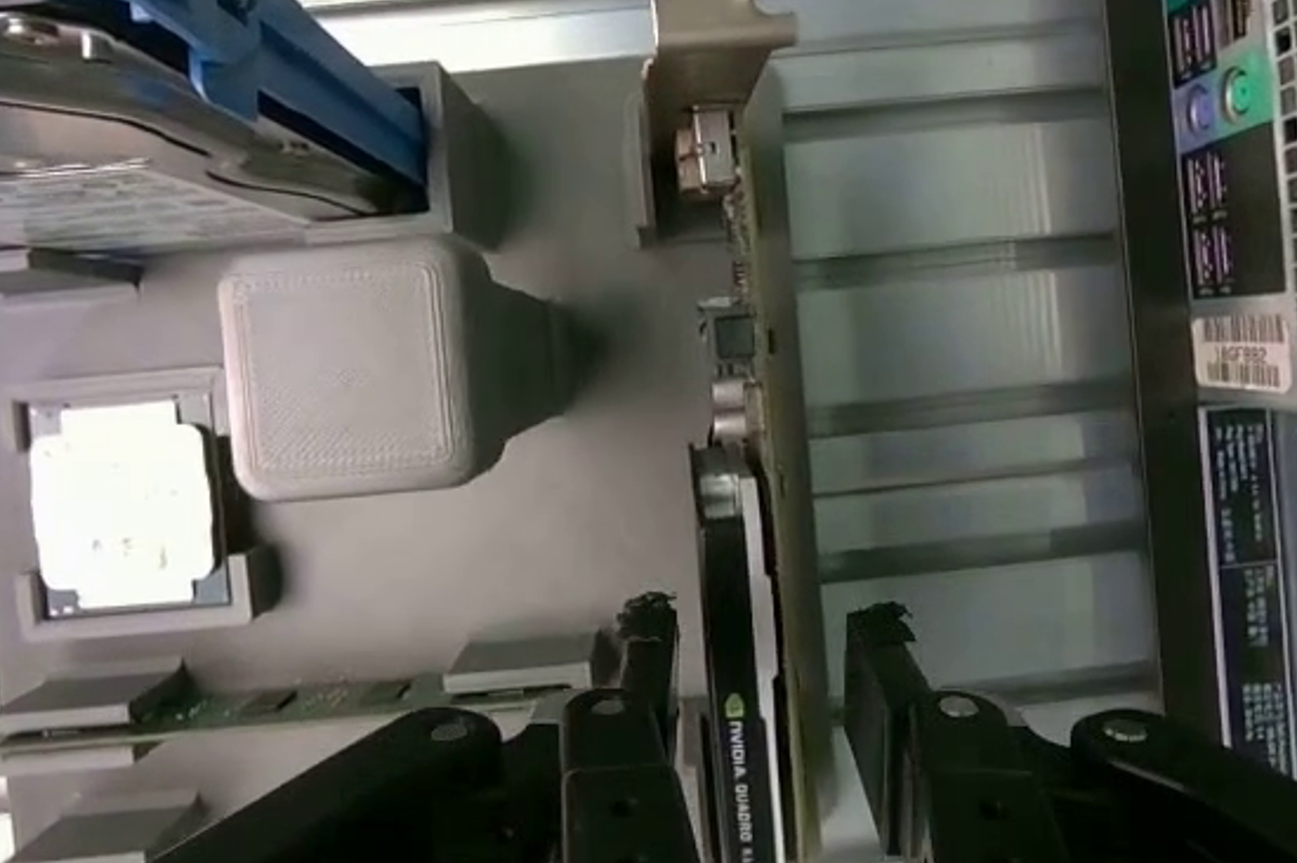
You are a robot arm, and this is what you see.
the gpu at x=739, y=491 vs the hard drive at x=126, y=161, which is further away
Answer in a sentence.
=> It's the gpu.
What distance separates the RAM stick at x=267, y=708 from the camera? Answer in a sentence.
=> I'd estimate 225mm.
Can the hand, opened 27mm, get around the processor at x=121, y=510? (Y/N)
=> N
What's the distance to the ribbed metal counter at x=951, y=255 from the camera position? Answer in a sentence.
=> It's roughly 249mm from the lens.
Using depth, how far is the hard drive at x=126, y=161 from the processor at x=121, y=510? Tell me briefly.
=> About 124mm, straight-line.
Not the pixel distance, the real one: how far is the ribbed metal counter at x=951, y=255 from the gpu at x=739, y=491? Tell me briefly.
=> Approximately 111mm.
